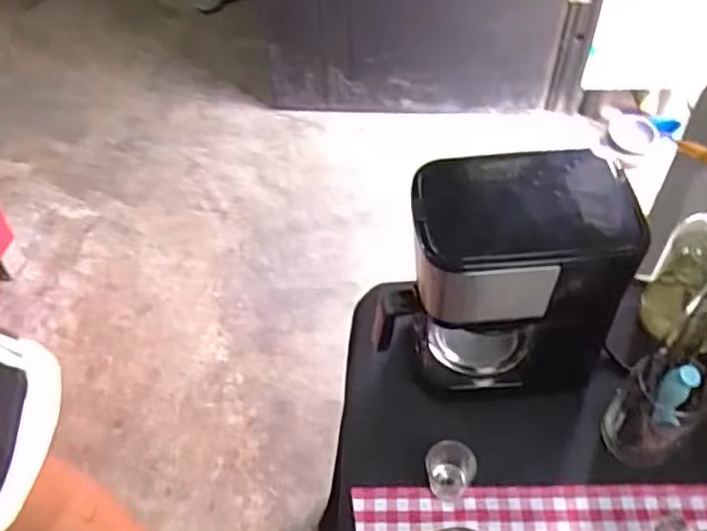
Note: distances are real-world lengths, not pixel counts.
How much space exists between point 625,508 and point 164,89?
5.756 ft

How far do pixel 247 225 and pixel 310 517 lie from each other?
75.7 cm

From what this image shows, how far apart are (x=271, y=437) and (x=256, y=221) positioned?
59.8cm

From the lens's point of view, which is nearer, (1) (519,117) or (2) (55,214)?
(2) (55,214)

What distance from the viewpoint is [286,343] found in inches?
62.51

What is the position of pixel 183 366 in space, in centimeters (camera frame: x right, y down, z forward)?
(-38.2, 22.7, 153.3)

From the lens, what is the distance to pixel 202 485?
137.6 centimetres

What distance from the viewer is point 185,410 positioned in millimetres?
1481

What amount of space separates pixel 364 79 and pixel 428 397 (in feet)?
4.256

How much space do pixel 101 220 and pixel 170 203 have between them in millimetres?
174

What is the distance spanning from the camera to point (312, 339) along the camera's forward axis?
159.2cm

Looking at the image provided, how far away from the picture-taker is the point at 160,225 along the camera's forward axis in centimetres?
173.7

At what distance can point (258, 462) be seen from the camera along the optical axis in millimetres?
1409

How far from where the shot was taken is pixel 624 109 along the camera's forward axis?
2.184 meters

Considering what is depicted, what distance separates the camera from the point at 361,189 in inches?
71.18

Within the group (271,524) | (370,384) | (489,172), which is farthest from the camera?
(271,524)

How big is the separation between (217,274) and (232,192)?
249mm

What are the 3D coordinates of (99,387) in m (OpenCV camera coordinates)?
(-0.567, 0.273, 1.521)

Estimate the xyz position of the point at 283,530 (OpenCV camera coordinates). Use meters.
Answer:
(-0.137, 0.522, 1.344)

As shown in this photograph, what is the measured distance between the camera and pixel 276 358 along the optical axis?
155.4cm

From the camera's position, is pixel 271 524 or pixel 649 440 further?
pixel 271 524

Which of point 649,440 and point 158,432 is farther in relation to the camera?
point 158,432

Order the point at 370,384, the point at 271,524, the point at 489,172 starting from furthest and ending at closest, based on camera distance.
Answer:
the point at 271,524, the point at 370,384, the point at 489,172
